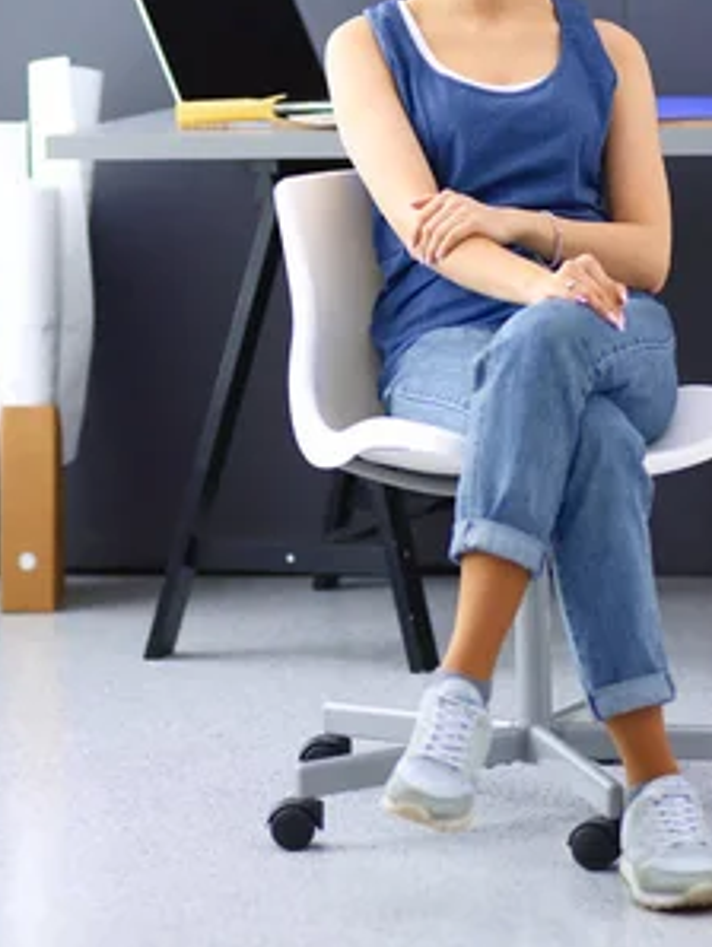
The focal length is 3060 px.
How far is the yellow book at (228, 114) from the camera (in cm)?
471.1
